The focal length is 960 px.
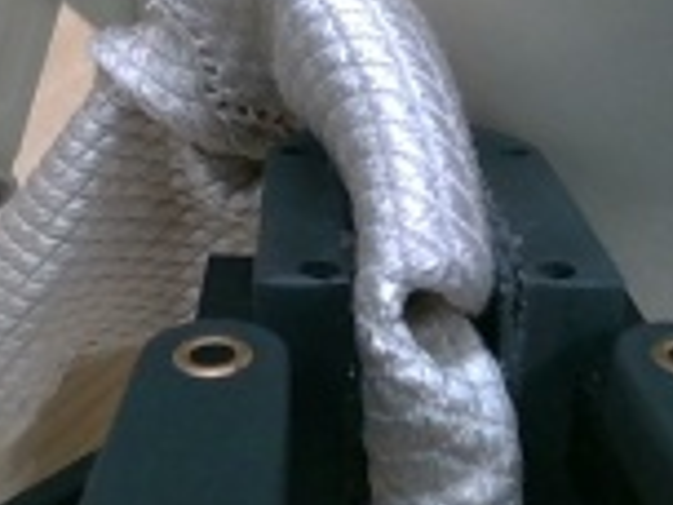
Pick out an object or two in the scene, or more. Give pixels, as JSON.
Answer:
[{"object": "silvery quilted cloth", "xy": [294, 64]}]

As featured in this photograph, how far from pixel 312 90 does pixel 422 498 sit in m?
0.04

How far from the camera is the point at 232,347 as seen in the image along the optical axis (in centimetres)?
7.3

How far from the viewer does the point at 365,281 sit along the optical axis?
80 millimetres

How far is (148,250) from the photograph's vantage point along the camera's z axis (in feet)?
0.44

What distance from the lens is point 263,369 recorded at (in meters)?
0.07

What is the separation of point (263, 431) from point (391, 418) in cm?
1.7

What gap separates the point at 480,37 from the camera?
0.302ft

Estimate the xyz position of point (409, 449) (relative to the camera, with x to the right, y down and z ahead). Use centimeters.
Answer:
(0.6, 1.6, 7.9)

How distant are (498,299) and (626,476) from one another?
0.060ft

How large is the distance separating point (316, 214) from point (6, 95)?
3.74 inches

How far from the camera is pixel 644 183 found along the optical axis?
106mm

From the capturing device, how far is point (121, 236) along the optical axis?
0.13m

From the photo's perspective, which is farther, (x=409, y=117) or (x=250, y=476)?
(x=409, y=117)

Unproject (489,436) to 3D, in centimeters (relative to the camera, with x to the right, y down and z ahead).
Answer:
(1.2, 1.4, 7.8)

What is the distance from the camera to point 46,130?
228mm
